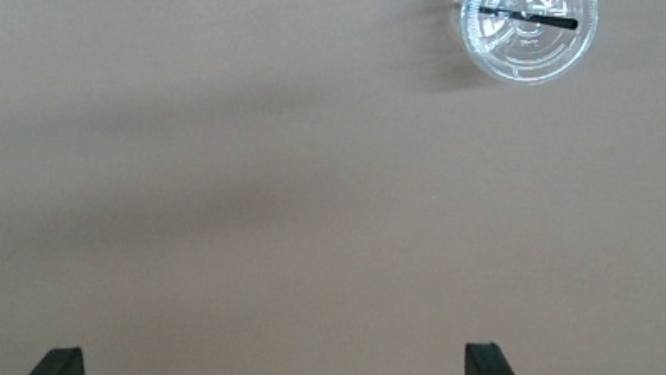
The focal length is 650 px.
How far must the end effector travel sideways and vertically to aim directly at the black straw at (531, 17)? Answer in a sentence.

The move is 16.4 cm right and 9.8 cm up.

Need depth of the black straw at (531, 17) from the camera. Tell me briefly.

Around 45.4 cm.

